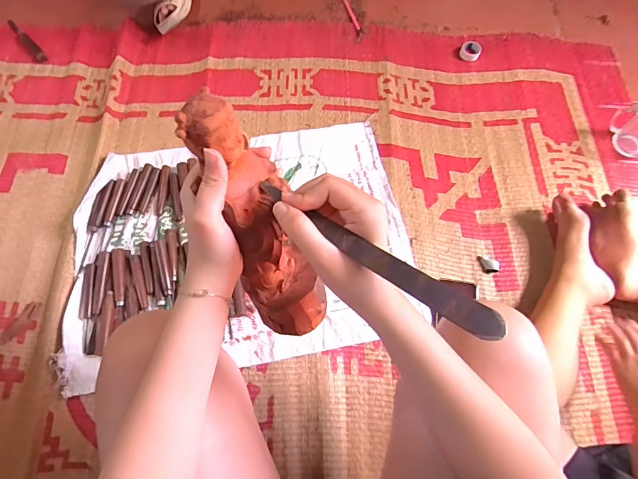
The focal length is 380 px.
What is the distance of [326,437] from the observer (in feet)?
2.047

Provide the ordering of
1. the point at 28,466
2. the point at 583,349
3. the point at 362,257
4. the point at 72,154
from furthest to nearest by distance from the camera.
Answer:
the point at 72,154 → the point at 583,349 → the point at 28,466 → the point at 362,257

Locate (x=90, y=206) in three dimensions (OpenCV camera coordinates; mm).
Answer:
(-462, -66, 732)

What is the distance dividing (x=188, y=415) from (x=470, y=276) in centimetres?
60.4

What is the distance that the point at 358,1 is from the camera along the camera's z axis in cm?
100.3

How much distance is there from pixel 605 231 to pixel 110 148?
1.018m

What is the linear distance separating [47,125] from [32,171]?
4.91 inches

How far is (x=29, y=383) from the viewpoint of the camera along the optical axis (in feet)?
2.078

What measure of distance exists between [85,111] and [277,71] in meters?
0.462

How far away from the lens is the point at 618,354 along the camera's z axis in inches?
24.24

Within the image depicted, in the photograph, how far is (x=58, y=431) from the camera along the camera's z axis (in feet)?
2.044

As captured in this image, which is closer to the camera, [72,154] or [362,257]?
[362,257]

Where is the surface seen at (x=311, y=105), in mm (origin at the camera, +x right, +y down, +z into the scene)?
(-20, -310, 880)

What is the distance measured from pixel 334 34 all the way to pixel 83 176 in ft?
2.257

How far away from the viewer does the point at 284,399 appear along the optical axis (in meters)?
0.660

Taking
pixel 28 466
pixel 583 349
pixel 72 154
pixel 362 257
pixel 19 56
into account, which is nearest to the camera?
pixel 362 257

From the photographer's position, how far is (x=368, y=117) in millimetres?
872

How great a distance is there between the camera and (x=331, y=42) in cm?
94.8

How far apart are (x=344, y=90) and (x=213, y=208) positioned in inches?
28.46

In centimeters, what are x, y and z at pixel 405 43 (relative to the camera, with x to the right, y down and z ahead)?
(21.2, -48.6, 95.5)

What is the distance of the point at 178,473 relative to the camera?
0.309 meters

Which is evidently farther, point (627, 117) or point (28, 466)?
point (627, 117)

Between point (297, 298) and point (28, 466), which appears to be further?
point (28, 466)
